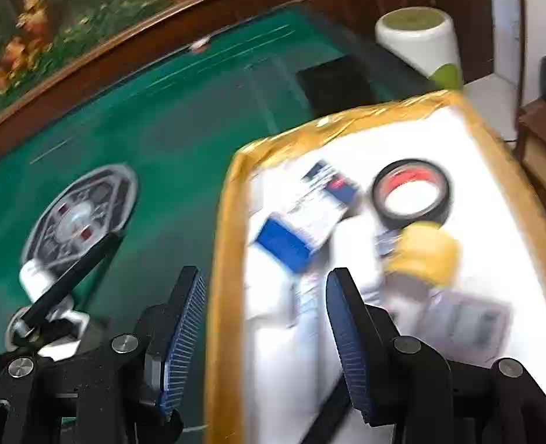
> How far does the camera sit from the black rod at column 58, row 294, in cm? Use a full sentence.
The camera sees the black rod at column 58, row 294 at a depth of 26.6 cm.
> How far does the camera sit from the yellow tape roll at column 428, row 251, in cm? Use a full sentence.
The camera sees the yellow tape roll at column 428, row 251 at a depth of 18.4 cm.
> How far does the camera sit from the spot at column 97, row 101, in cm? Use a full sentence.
The camera sees the spot at column 97, row 101 at a depth of 64.8 cm.
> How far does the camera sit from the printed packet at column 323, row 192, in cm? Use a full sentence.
The camera sees the printed packet at column 323, row 192 at a depth of 22.1 cm.
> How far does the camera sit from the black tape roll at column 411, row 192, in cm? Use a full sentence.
The camera sees the black tape roll at column 411, row 192 at a depth of 24.1 cm.
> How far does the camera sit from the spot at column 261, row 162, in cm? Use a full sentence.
The camera sees the spot at column 261, row 162 at a depth of 28.9 cm.
